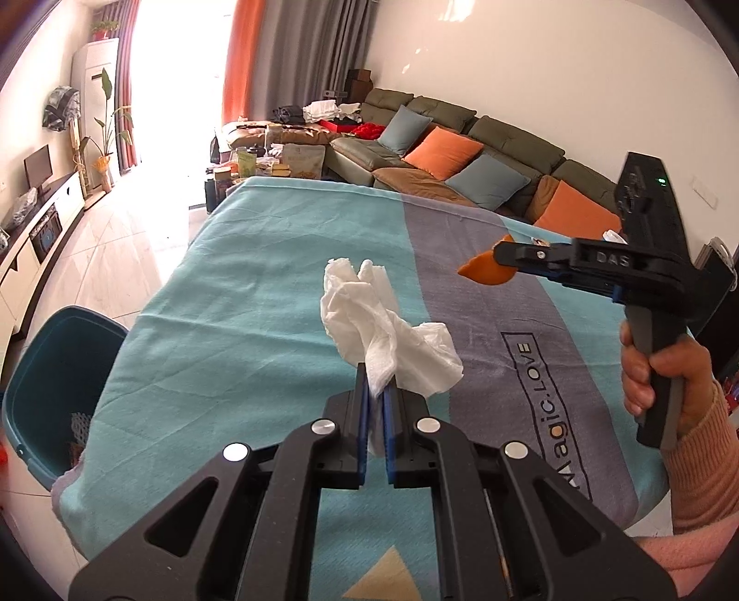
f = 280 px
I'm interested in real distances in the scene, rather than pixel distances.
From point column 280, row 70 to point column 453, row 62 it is 2.013 meters.
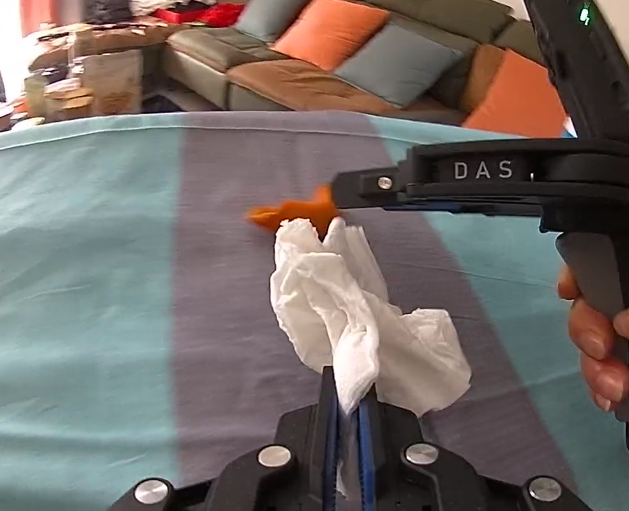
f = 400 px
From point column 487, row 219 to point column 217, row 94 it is 1.650 meters.
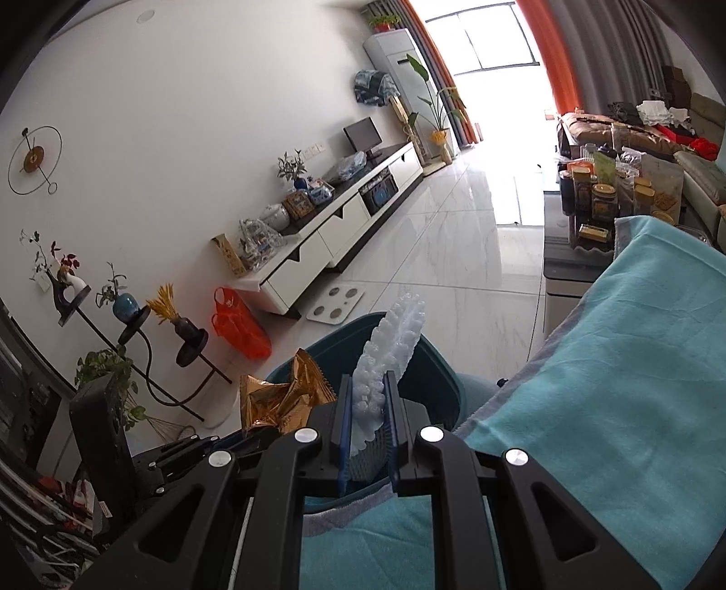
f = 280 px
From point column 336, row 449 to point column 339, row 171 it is 2.172 meters.
